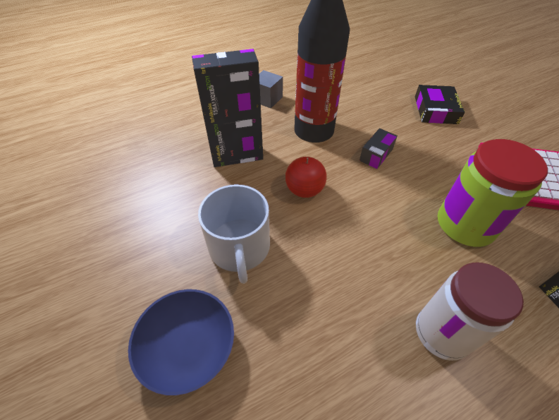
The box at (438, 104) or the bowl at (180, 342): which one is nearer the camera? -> The bowl
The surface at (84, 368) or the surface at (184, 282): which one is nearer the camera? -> The surface at (84, 368)
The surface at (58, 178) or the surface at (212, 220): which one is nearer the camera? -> The surface at (212, 220)
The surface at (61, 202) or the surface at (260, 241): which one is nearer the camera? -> The surface at (260, 241)
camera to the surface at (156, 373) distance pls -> Approximately 37.6 cm
